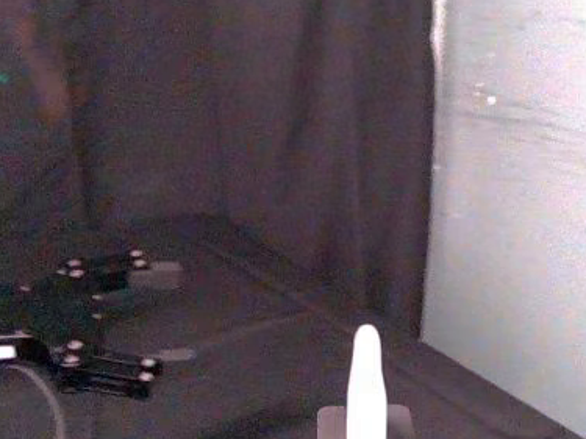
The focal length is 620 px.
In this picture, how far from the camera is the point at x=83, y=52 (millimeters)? 765mm.
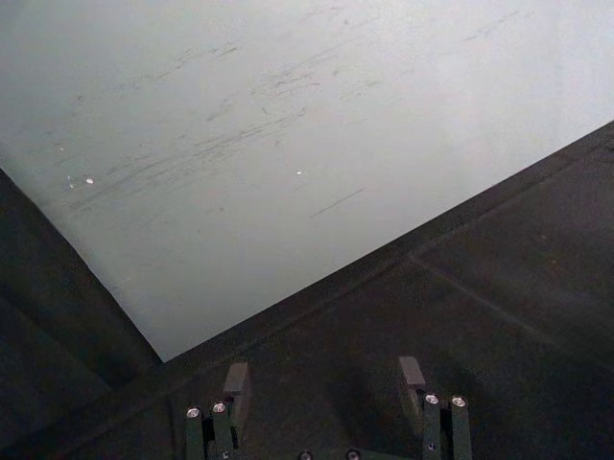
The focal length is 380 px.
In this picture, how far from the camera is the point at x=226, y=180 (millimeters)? 679mm.
